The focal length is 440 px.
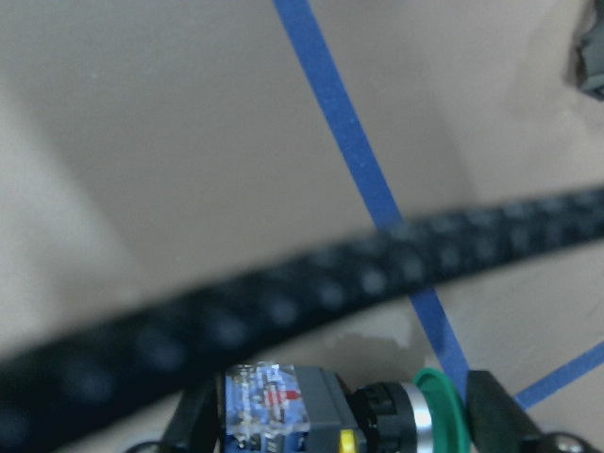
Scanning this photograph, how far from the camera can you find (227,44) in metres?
0.133

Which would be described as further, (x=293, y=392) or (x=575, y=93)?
(x=575, y=93)

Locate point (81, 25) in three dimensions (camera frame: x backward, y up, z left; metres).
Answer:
(-0.125, 0.058, 0.064)

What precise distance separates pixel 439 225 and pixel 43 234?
13.2cm

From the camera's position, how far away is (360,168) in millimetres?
149

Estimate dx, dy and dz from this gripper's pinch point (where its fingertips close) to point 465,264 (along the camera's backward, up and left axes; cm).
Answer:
(-0.5, 4.4, -4.8)

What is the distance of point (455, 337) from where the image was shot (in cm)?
17.1

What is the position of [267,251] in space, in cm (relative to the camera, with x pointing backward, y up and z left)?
(-15.0, -0.8, 1.3)

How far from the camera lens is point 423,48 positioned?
14.4 centimetres

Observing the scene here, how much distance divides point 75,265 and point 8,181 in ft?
0.103

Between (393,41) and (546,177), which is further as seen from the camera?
(546,177)

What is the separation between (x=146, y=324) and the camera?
0.147 meters

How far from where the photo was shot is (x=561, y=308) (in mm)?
177

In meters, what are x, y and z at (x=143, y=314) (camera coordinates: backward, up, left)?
(-0.146, -0.029, 0.054)

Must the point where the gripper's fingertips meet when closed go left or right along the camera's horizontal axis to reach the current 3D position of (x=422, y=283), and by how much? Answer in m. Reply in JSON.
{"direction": "right", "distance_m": 0.031}

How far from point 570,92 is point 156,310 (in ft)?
0.539

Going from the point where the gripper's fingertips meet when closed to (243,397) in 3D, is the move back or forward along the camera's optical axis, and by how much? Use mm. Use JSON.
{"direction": "back", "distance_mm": 28}

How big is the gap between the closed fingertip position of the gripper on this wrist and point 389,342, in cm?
2.5

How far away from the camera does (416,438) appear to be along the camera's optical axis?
0.136m

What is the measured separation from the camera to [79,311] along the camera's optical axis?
0.466 feet

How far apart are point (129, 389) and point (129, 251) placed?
48 millimetres

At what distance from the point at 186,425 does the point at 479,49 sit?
0.487ft

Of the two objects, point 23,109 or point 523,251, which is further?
point 523,251

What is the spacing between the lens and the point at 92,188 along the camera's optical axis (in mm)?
135

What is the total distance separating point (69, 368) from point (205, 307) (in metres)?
0.048
